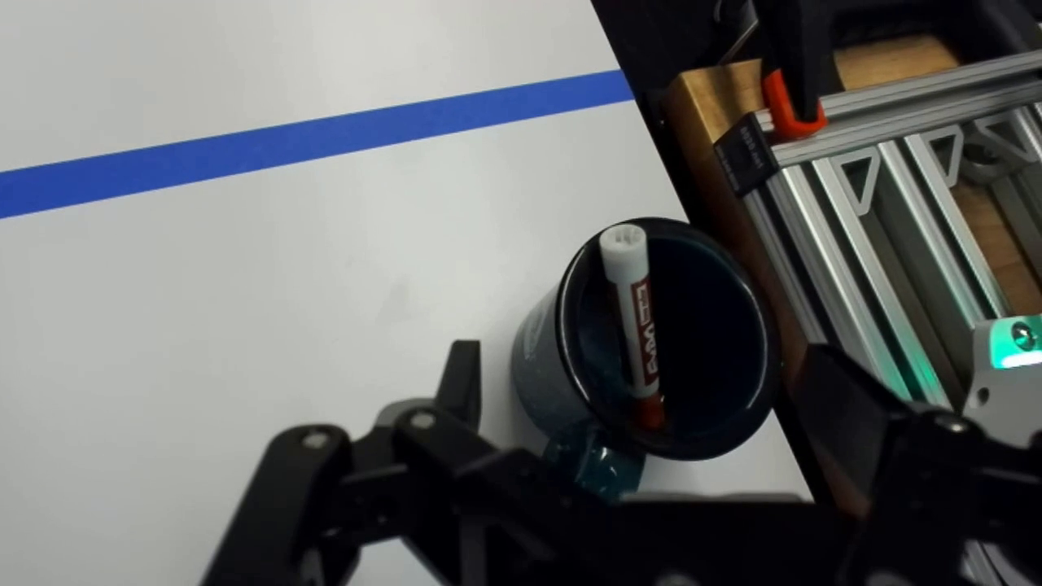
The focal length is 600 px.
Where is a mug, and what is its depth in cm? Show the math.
Location: (714, 320)
Endpoints: (519, 401), (762, 301)
Apparent size = sqrt((762 - 519)^2 + (401 - 301)^2) = 263 px
Actual size ≈ 12.5 cm
Depth = focal length * actual size / apparent size = 600 * 12.5 / 263 = 28.5 cm
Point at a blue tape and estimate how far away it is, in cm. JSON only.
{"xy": [63, 184], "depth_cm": 28.7}
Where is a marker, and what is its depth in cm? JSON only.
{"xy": [623, 238], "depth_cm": 24.5}
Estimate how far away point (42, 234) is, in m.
0.279
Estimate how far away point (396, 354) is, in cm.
30.4
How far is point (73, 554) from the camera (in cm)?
24.7
